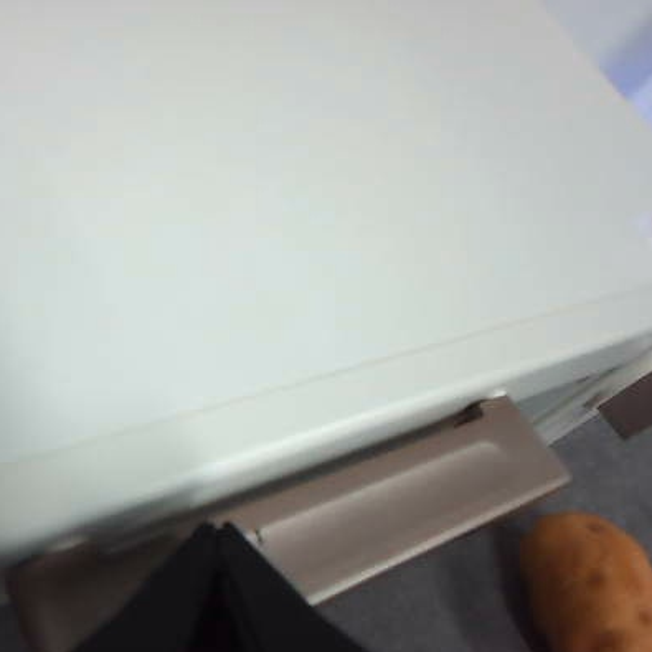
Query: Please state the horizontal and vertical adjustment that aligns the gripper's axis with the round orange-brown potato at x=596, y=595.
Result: The gripper should go 0.182m right and 0.144m down.
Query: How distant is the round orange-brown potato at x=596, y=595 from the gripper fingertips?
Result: I estimate 0.306m.
